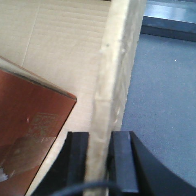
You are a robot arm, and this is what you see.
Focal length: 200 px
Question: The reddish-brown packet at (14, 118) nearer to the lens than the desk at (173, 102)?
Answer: yes

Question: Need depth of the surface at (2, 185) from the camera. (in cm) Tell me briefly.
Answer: The surface at (2, 185) sits about 18 centimeters away.

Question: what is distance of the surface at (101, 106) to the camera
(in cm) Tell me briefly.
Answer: Maybe 8 centimeters.

